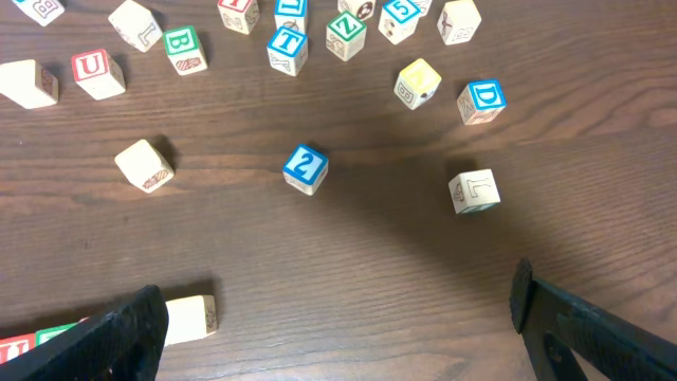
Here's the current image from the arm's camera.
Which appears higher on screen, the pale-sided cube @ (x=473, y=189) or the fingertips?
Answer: the pale-sided cube @ (x=473, y=189)
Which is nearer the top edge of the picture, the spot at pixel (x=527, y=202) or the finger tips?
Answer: the spot at pixel (x=527, y=202)
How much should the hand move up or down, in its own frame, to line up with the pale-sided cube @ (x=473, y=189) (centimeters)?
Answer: down by 5.1 centimeters
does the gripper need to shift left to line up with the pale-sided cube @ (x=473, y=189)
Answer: no
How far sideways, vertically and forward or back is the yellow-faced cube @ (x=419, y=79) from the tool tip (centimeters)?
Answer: right by 7.8 centimeters, then up by 3.0 centimeters, then forward by 26.7 centimeters
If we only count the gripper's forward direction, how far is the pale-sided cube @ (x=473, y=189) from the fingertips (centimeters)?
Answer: 19.5 centimeters
